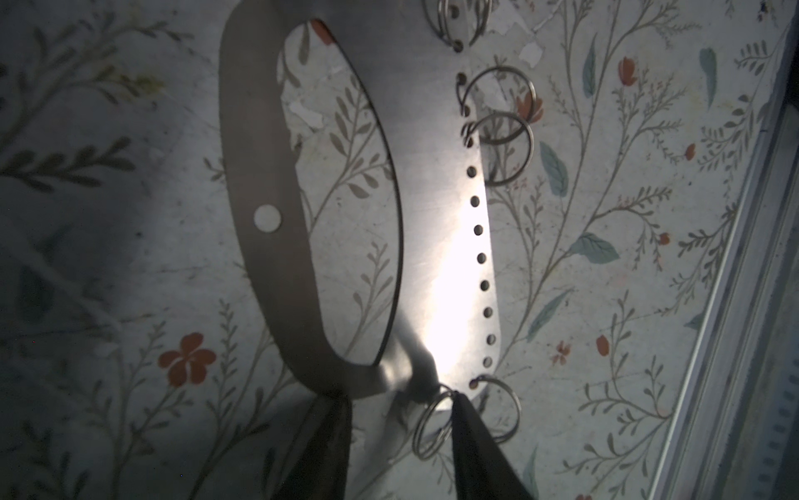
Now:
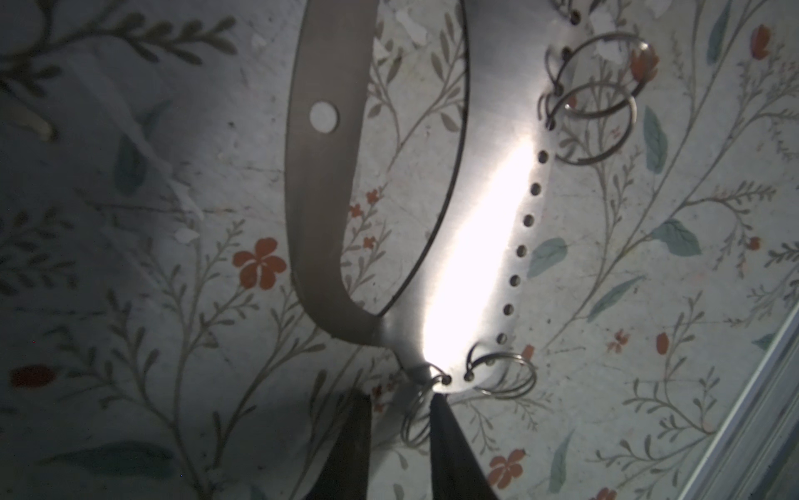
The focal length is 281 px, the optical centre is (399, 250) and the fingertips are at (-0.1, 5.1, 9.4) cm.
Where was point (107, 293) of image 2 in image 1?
[23, 425]
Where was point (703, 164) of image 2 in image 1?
[602, 180]
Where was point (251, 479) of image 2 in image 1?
out of view
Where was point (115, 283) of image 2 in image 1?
[30, 413]
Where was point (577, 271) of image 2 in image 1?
[508, 297]
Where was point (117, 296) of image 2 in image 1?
[34, 426]
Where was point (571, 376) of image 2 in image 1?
[523, 395]
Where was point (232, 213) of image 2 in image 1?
[151, 317]
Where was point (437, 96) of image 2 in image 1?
[342, 169]
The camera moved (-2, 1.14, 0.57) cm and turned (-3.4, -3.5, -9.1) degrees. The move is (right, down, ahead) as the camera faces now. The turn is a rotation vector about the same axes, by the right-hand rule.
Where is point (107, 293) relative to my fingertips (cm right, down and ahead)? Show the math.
Same point in image 1: (23, 425)
Lens distortion: small
Without the rotation = (23, 425) rotated by (3.4, 3.5, 9.1) degrees = (57, 337)
Parallax in x = 57 - 107 = -50 px
Pixels from centre = 57 - 399 = -342 px
Depth = (focal length * move right - pixels from centre * move ahead) / parallax = (281 * (-2) - (-342) * 0.57) / (-50) = (-562 - (-194.94)) / (-50) = -367.06 / (-50) = 7.3 cm
Right of the camera = (x - centre x) * depth / focal length = (107 - 399) * 7.3 / 281 = -7.6 cm
Down from the camera = (y - centre y) * depth / focal length = (293 - 250) * 7.3 / 281 = 1.1 cm
From the fingertips = (right, down, depth) - fingertips = (-7.6, 1.1, 7.3) - (-0.1, 5.1, 9.4) = (-7.5, -4.0, -2.1) cm
Would the fingertips close on that exact spot? no
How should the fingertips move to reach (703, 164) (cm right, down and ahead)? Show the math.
Same point in image 1: (602, 180)
Lens distortion: small
Without the rotation = (602, 180) rotated by (3.4, 3.5, 9.1) degrees = (643, 195)
Parallax in x = 643 - 703 = -60 px
Pixels from centre = 643 - 399 = 244 px
Depth = (focal length * move right - pixels from centre * move ahead) / parallax = (281 * (-2) - 244 * 0.57) / (-60) = (-562 - 139.08) / (-60) = -701.08 / (-60) = 11.7 cm
Right of the camera: about 12.7 cm
Down from the camera: about -3.4 cm
From the fingertips = (right, down, depth) - fingertips = (12.7, -3.4, 11.7) - (-0.1, 5.1, 9.4) = (12.8, -8.5, 2.3) cm
Would the fingertips close on that exact spot? no
